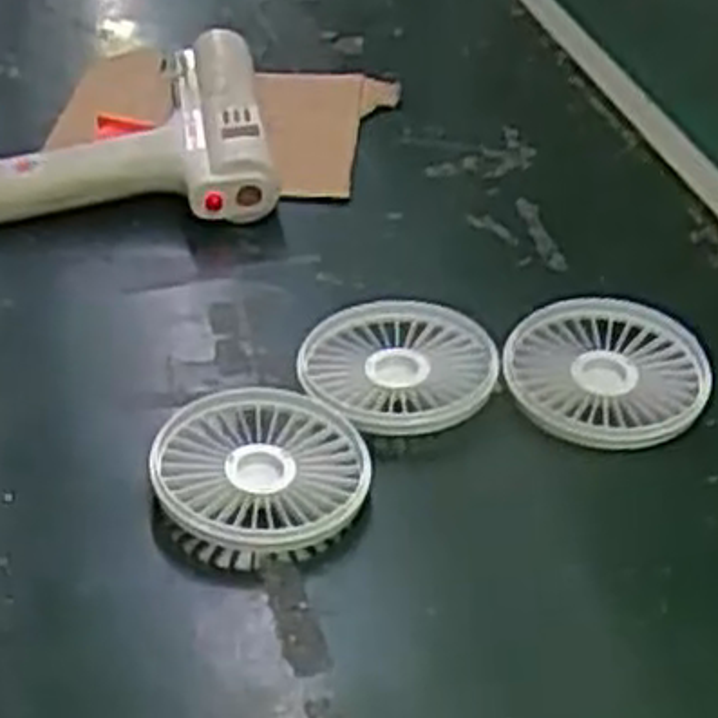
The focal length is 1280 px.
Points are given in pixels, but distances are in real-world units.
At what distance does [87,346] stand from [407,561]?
20.1 cm

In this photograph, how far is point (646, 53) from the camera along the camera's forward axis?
3.721 feet

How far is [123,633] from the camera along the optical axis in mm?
467

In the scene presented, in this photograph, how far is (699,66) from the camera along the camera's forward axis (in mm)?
1122

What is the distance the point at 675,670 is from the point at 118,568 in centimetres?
21.3

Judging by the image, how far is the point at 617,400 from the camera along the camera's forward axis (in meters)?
0.57

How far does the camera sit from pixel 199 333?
62.0 cm

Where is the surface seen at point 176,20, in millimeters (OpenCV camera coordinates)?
(-139, -254, 983)

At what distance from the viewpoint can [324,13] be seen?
3.200 feet

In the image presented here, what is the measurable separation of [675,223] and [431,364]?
8.12 inches

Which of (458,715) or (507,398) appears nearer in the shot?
(458,715)

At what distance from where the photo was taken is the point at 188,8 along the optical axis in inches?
38.98

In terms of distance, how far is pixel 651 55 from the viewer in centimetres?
113.4

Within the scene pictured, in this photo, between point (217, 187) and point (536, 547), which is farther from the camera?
point (217, 187)

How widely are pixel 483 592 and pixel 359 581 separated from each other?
4.8 cm

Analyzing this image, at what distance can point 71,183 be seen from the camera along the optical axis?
0.70m

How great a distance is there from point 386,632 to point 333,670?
2.9 centimetres

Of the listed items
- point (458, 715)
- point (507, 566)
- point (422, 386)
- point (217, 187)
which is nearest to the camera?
point (458, 715)

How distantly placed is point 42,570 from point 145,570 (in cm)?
4.0

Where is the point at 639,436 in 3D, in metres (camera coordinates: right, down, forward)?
(0.119, 0.034, 0.554)

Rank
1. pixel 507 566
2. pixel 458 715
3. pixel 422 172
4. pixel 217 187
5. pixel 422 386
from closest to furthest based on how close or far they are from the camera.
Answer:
1. pixel 458 715
2. pixel 507 566
3. pixel 422 386
4. pixel 217 187
5. pixel 422 172

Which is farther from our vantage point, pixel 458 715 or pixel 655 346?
pixel 655 346

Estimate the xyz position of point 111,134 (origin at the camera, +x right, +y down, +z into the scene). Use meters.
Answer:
(-0.143, -0.129, 0.741)
